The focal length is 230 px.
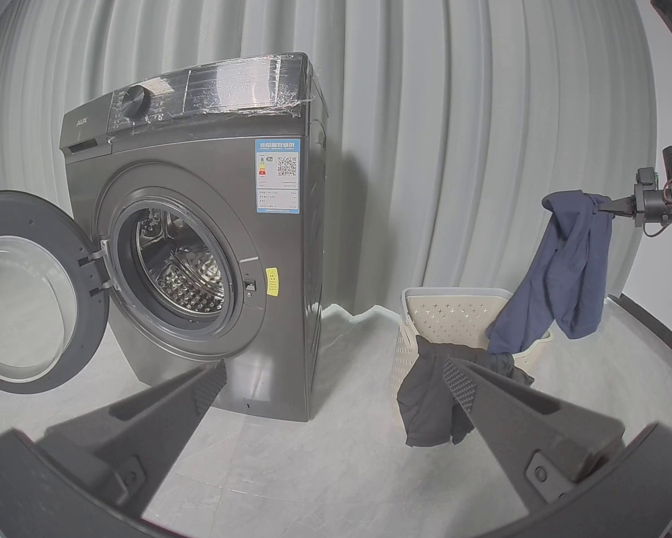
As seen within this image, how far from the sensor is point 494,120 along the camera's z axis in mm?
738

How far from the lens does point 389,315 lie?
1119 millimetres

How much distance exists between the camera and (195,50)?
59.5cm

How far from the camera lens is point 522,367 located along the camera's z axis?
1.482 feet

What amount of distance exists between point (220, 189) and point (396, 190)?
0.745m

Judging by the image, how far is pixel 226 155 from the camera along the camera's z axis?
0.998 ft

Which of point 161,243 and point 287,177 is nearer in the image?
point 287,177

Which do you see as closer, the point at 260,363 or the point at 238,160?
the point at 238,160

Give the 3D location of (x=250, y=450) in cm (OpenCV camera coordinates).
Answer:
(-22.4, 49.5, 52.4)

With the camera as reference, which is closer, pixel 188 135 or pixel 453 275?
pixel 188 135

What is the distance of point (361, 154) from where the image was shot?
2.594 ft

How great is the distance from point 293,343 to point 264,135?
38.0 centimetres

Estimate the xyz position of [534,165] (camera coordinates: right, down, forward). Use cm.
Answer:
(89.7, -43.9, 78.7)

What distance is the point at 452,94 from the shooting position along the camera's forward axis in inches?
27.16

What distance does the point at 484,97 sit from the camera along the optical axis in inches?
25.48

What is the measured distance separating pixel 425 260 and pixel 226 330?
31.50 inches

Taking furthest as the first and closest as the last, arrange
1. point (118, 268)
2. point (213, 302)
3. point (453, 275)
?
point (453, 275) → point (213, 302) → point (118, 268)

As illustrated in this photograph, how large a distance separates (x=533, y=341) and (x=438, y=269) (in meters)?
0.599

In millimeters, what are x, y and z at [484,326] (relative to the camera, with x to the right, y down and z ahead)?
(496, 202, 706)

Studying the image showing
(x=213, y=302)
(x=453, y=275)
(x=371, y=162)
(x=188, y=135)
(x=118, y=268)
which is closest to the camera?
(x=188, y=135)

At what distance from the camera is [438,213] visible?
93.5 centimetres

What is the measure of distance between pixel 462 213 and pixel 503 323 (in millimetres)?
532

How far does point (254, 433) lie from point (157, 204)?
0.633m
